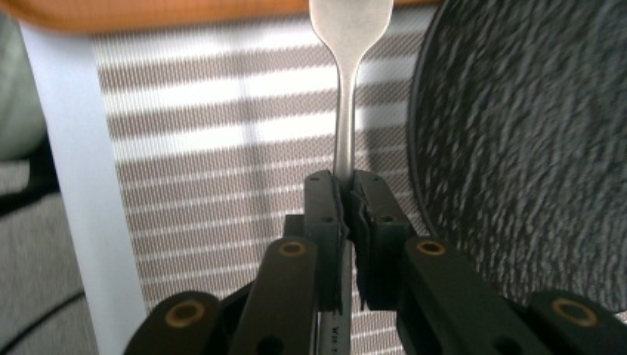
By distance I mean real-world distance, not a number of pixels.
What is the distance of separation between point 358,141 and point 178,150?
92 mm

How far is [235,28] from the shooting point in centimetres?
15.4

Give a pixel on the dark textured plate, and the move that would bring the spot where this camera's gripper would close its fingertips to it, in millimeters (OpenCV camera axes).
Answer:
(518, 148), offset (97, -21, 52)

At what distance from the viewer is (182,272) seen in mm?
170

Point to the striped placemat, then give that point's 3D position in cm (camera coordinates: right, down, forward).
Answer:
(222, 148), at (-4.6, -1.4, 16.3)

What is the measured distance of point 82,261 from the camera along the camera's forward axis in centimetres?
16.5

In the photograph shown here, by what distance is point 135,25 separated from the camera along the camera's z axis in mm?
144

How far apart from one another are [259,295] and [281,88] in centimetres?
12.3

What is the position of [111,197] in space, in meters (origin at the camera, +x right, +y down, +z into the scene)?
(-0.101, 0.010, 0.161)

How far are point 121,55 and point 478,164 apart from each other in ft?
0.594

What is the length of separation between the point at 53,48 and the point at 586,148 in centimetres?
27.1

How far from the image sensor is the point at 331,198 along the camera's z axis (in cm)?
8.8

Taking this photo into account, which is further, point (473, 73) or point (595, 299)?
point (595, 299)

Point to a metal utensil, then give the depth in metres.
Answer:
(346, 89), 0.093 metres

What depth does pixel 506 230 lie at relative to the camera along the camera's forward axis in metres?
0.169

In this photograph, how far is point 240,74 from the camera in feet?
0.518

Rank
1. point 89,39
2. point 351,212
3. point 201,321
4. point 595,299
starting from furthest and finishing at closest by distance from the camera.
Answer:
point 595,299 > point 89,39 > point 351,212 > point 201,321

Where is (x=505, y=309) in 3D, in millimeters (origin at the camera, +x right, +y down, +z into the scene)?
(32, 22, 53)

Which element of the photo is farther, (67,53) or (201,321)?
(67,53)

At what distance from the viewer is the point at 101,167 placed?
15.8 cm
